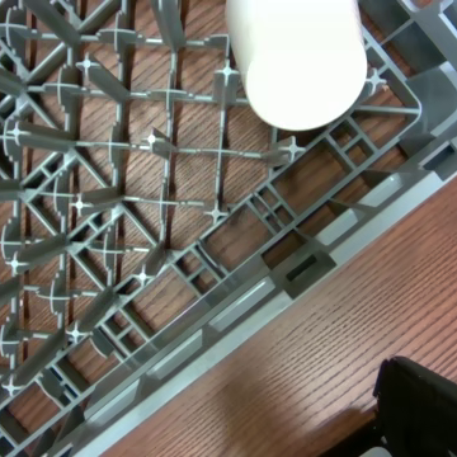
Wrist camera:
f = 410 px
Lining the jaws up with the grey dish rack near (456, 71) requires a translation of 15.5 cm to the right and 5.5 cm up.
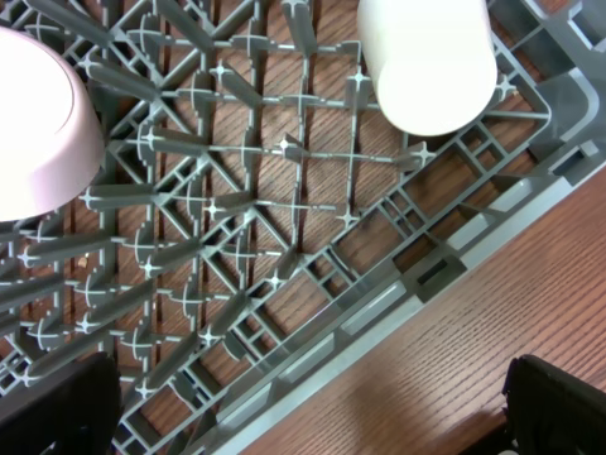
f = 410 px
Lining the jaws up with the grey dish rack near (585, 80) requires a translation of 15.6 cm to the right and 5.0 cm up.
